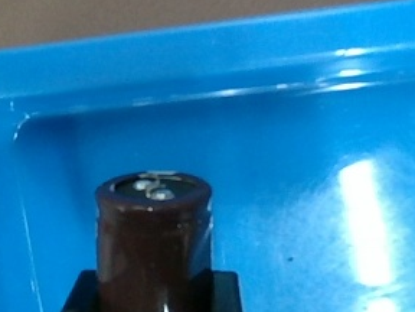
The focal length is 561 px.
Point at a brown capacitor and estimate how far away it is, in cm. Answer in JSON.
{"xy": [155, 294], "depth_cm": 13.0}
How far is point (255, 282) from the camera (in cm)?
19.0
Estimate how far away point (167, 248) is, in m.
0.129
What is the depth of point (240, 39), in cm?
14.7
